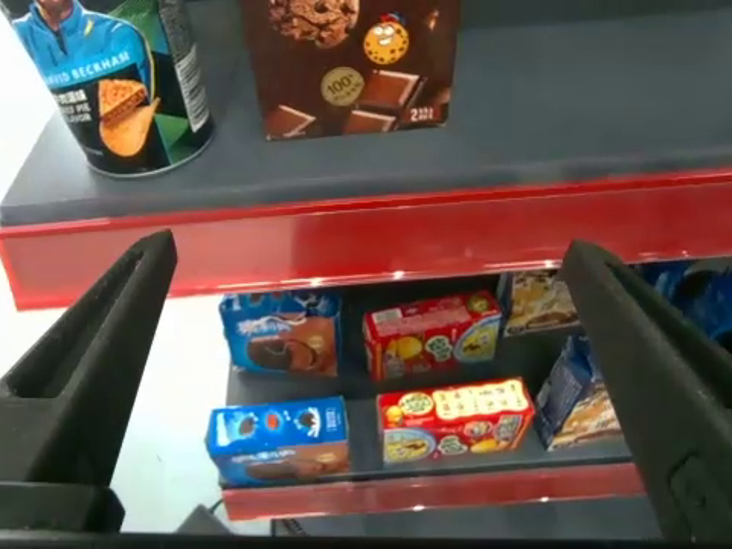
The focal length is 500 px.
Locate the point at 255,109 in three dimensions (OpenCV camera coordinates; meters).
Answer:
(-0.056, -0.083, 0.249)

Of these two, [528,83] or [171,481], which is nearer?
[528,83]

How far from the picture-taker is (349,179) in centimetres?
21.3

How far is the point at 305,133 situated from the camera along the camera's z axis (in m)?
0.230

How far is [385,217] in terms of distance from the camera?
0.213 meters

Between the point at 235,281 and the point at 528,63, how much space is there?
0.191 metres

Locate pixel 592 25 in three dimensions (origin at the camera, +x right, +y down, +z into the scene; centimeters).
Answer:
(13.1, -14.5, 30.1)

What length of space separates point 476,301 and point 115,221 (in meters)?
0.418

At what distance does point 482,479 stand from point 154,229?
1.425 ft

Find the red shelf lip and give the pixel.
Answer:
(453,229)

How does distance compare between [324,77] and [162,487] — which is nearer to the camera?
[324,77]

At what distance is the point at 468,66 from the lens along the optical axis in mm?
271

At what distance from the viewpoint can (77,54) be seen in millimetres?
180

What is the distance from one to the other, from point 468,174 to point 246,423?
342 mm

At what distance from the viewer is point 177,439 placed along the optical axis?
1060 mm

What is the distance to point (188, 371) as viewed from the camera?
45.90 inches

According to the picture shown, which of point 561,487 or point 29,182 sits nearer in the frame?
point 29,182

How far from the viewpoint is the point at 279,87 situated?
213 millimetres
